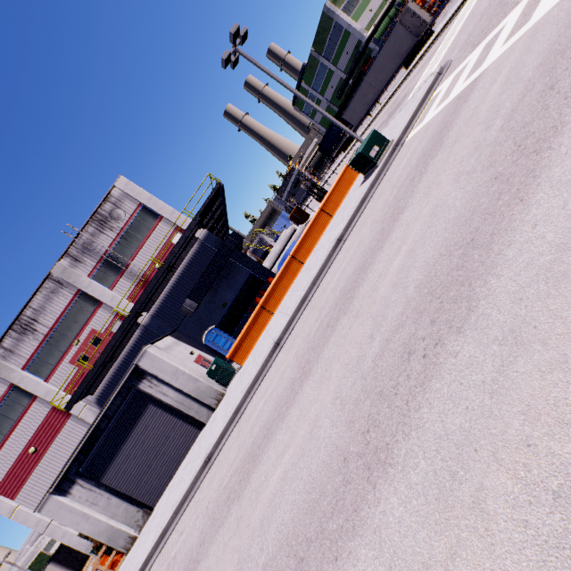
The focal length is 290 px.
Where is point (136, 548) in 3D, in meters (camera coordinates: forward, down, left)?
(13.16, 12.12, 6.89)

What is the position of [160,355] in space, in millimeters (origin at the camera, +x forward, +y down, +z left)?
(14828, 3638, 6510)

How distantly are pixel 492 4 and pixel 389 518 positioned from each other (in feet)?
61.0

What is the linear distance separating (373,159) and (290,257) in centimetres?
641

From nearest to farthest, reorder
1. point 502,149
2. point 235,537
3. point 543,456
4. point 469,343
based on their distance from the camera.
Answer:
point 543,456
point 469,343
point 502,149
point 235,537

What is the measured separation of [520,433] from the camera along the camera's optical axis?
7.57ft

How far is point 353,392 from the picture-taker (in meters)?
4.83

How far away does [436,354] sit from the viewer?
11.9ft

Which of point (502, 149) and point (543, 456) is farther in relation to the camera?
point (502, 149)

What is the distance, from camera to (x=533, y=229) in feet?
11.1

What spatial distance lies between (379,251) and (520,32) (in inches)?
262

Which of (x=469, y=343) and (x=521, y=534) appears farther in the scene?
(x=469, y=343)

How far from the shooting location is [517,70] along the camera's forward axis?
20.6 ft

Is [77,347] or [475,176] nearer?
[475,176]

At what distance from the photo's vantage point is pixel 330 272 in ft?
35.9

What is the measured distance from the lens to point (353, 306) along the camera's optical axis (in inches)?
274

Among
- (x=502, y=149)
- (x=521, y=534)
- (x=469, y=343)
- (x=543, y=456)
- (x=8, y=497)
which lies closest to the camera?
(x=521, y=534)

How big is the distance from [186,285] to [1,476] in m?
18.6

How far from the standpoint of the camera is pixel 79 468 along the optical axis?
47.5ft

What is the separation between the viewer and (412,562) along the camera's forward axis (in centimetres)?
248

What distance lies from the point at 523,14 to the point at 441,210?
7.31 meters

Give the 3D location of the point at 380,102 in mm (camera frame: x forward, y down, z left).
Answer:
(42531, -27313, -14155)

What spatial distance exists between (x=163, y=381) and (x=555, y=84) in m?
17.1
